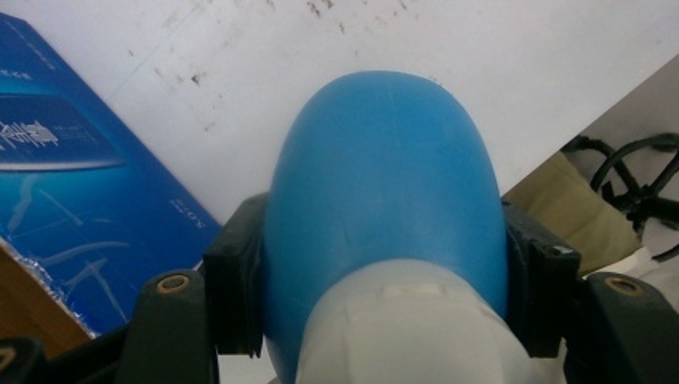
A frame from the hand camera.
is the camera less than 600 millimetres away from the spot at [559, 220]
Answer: yes
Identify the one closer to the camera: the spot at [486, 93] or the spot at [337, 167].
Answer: spot at [337, 167]
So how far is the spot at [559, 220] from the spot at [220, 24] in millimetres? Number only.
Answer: 444
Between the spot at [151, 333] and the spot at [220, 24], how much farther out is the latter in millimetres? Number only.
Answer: 232
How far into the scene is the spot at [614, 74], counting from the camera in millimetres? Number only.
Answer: 295
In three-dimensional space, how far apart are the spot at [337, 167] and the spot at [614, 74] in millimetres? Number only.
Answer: 333
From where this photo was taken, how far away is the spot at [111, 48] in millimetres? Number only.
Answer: 293
